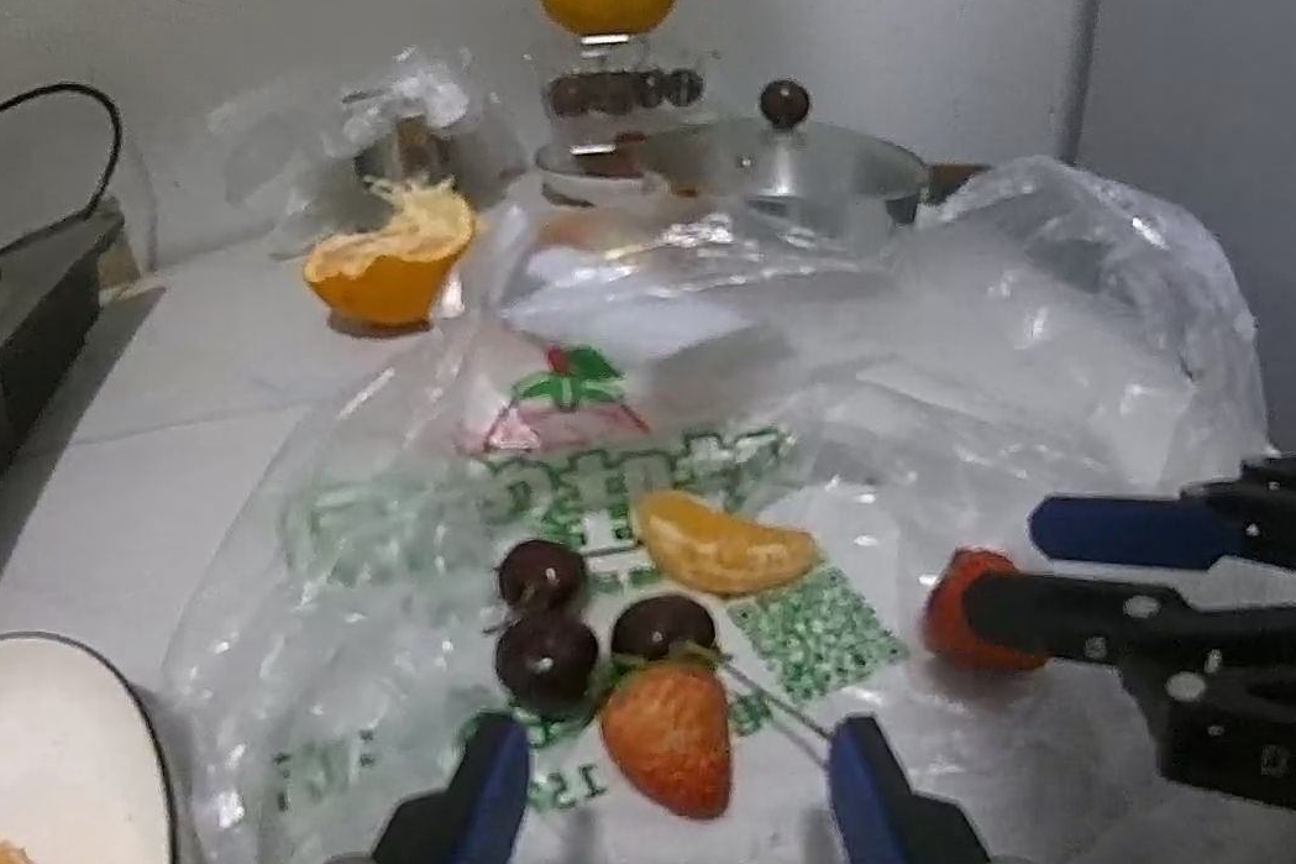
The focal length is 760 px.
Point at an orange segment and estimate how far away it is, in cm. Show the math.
Pixel: (715, 554)
Edges: (635, 524), (800, 576)
Size in the image = sqrt((800 - 635)^2 + (576 - 524)^2) = 173 px
Real size ≈ 5.5 cm
Depth = focal length * real size / size in the image = 760 * 5.5 / 173 = 24.2 cm
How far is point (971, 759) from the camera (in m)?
0.192
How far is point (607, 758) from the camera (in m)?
0.195
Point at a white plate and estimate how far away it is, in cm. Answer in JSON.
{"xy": [63, 760], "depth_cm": 16.9}
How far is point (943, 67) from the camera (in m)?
0.633
